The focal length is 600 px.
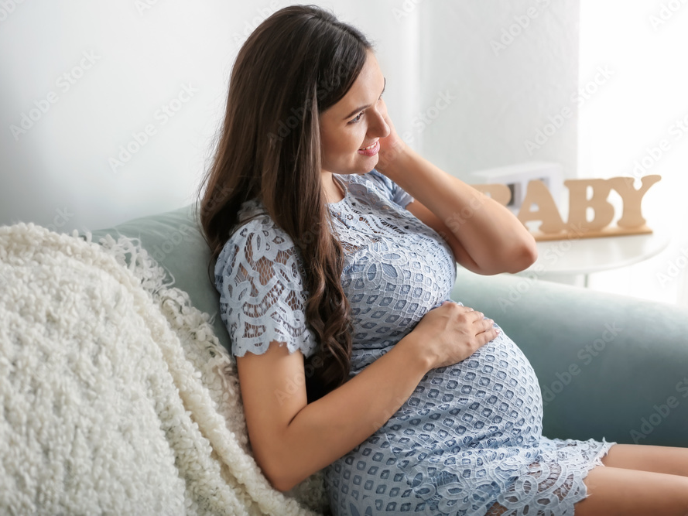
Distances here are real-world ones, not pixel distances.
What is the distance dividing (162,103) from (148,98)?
36 mm

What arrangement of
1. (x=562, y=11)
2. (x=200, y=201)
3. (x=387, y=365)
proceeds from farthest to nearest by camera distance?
1. (x=562, y=11)
2. (x=200, y=201)
3. (x=387, y=365)

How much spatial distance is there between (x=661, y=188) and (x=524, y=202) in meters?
0.53

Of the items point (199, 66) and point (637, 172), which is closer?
point (199, 66)

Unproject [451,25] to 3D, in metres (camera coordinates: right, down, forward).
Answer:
(0.37, -0.79, 2.03)

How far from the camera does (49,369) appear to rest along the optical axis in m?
0.68

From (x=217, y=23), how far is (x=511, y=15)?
3.53ft

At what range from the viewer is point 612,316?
117cm

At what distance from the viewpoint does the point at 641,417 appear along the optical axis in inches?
43.1

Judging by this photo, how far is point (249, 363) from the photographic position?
0.88m

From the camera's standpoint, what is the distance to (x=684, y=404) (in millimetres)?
1054

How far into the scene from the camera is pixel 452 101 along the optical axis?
82.4 inches

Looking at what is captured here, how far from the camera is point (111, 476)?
0.69 m

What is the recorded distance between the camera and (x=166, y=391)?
0.80 metres

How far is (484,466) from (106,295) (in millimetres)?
578

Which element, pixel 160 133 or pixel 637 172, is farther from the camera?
pixel 637 172

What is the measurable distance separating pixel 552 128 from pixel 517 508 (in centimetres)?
150

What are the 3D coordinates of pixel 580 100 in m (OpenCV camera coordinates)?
(0.78, -0.52, 1.96)

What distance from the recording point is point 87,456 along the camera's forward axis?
0.68 metres

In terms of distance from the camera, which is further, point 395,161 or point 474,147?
point 474,147

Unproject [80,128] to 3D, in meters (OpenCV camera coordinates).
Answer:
(-0.46, -0.23, 1.06)

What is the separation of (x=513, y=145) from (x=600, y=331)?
3.51 feet

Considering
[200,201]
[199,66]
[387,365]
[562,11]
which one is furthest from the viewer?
[562,11]
